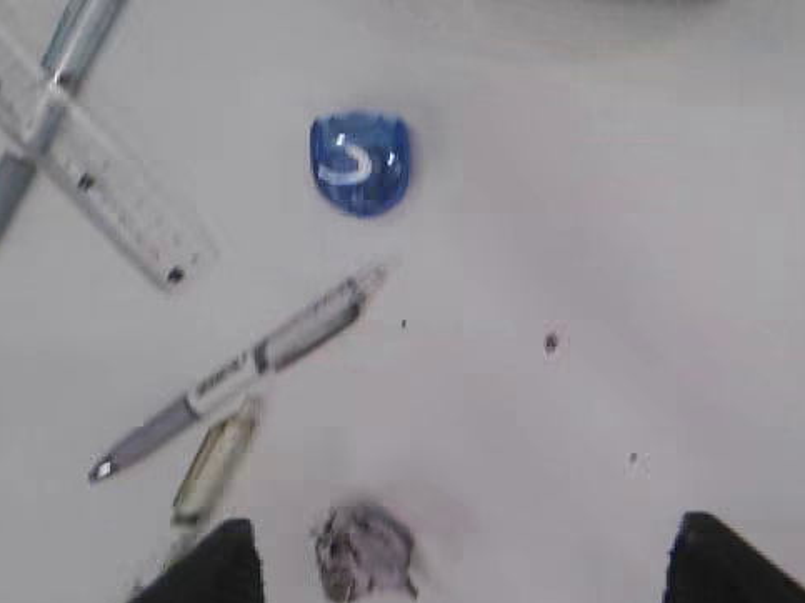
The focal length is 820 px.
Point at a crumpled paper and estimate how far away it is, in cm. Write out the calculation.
Location: (364, 553)
Edges: (360, 500), (369, 596)
Size in pixels = sqrt((369 - 360)^2 + (596 - 500)^2) = 96 px
True size ≈ 3.9 cm
Depth = focal length * true size / size in pixels = 820 * 3.9 / 96 = 33.3 cm
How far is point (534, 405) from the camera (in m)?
0.333
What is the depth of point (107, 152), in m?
0.330
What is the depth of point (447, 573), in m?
0.342
